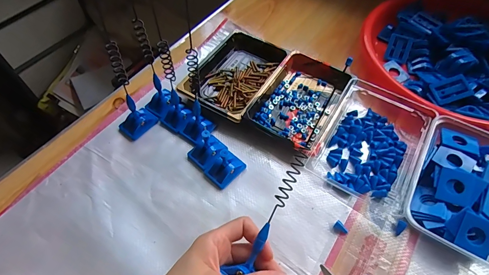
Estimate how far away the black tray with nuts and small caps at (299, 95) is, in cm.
43.0
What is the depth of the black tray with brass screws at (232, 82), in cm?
45.6
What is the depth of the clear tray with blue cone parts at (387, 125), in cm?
38.9
